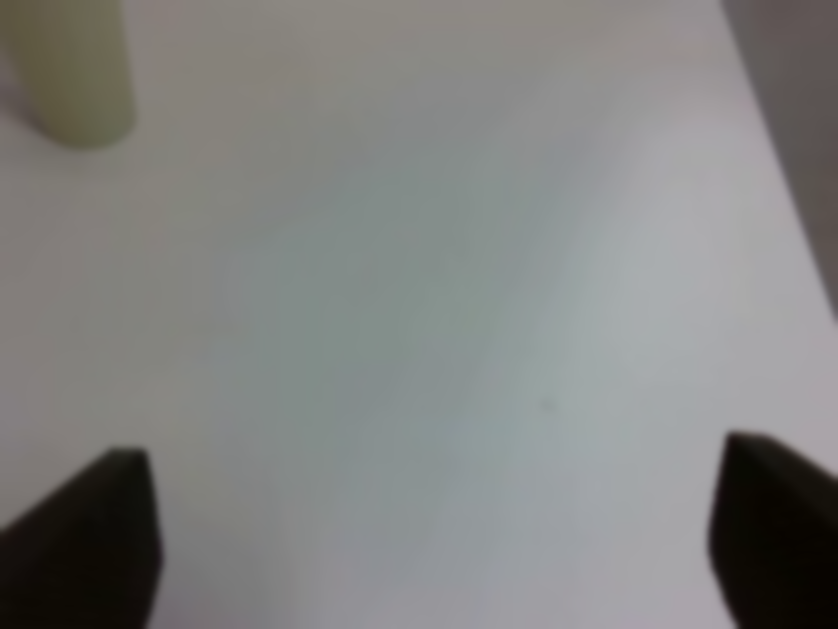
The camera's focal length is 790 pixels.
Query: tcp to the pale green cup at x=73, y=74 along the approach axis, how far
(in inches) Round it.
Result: roughly 13 in
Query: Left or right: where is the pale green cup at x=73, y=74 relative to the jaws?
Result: left
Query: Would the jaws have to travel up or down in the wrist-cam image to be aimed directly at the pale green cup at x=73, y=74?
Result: up
